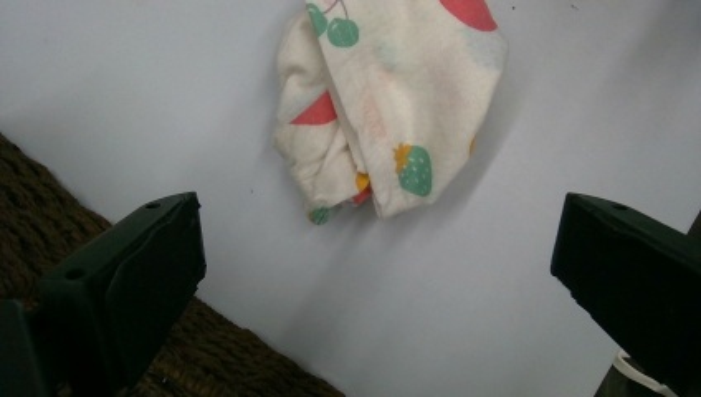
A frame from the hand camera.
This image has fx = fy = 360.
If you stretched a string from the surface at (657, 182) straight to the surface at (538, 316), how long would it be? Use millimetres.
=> 104
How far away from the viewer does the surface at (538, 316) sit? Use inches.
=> 7.6
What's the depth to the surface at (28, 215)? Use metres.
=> 0.161
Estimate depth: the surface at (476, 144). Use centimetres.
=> 20.7
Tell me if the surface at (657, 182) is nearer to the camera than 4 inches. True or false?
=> false
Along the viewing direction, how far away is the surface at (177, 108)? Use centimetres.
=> 21.1
